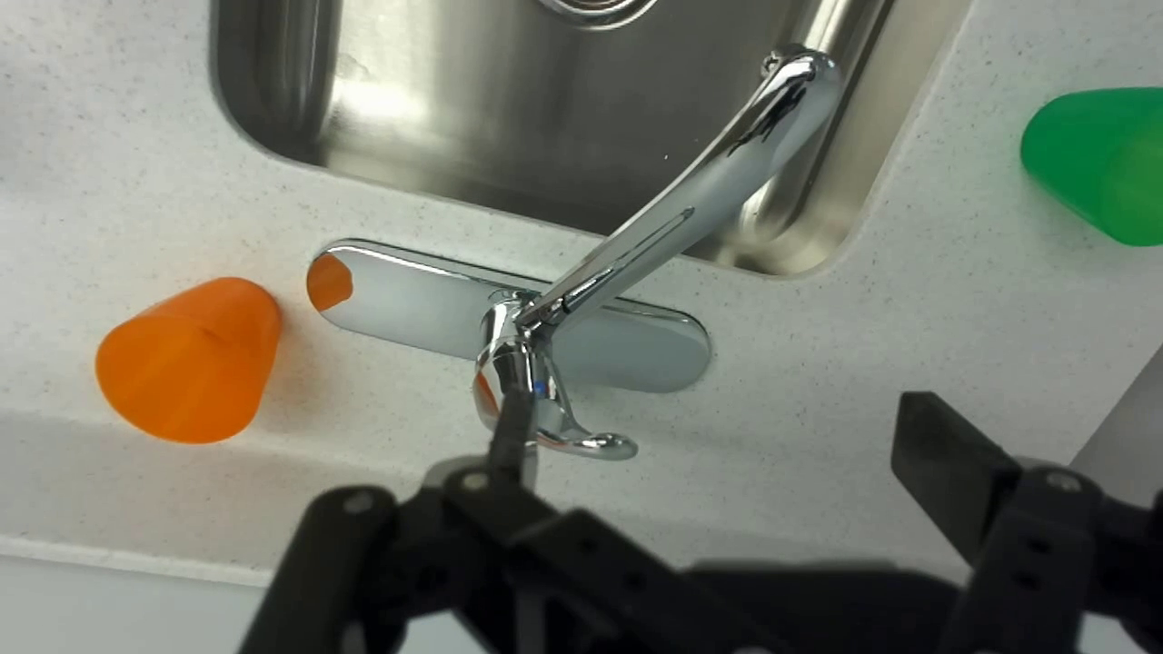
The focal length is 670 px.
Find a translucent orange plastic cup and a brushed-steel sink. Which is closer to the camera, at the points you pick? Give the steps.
Translucent orange plastic cup: at (195, 358), depth: about 40.1 cm
Brushed-steel sink: at (563, 119), depth: about 52.4 cm
Compare the depths: 40.1 < 52.4
Closer to the camera: translucent orange plastic cup
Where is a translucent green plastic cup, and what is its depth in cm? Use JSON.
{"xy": [1095, 163], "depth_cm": 33.5}
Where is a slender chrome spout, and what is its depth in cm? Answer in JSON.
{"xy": [672, 218], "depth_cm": 27.0}
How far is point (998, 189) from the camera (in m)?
0.410
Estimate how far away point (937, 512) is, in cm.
14.1
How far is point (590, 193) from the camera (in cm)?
54.4
